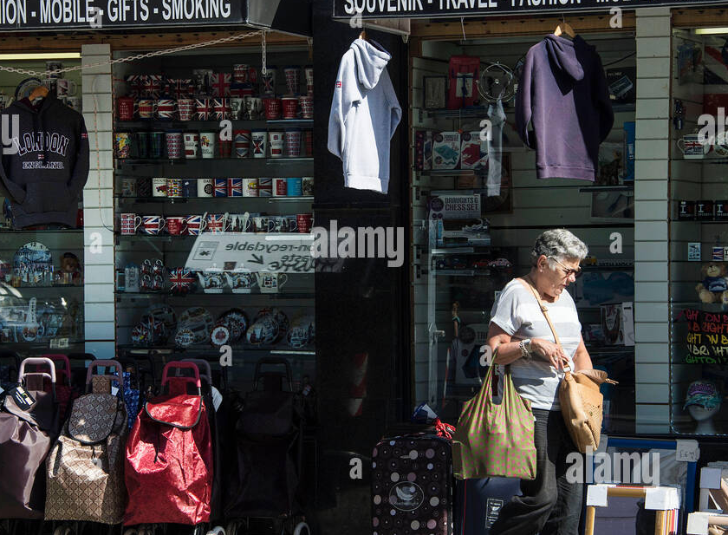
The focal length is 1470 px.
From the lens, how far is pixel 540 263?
772 centimetres

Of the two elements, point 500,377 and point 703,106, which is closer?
point 500,377

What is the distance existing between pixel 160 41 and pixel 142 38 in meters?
0.14

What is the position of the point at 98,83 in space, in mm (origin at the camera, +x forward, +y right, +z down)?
(10609, -1922, -1329)

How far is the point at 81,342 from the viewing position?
420 inches

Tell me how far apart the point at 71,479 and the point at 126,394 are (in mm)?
671

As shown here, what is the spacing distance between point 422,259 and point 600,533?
2238 mm

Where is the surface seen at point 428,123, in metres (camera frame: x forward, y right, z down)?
(9.82, 0.43, -0.96)

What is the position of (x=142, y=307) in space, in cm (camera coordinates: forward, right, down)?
(1065, -161, 29)

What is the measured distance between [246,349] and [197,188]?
4.06 feet

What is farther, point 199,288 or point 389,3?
point 199,288

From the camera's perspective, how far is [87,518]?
359 inches

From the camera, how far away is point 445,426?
354 inches

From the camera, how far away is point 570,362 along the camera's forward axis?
300 inches

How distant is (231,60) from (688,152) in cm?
333

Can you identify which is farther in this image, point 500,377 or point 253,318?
point 253,318

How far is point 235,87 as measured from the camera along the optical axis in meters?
10.5

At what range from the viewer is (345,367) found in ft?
31.3

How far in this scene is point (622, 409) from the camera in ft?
30.4

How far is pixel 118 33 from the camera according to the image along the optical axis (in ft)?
34.3

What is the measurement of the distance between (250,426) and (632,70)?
3313 millimetres
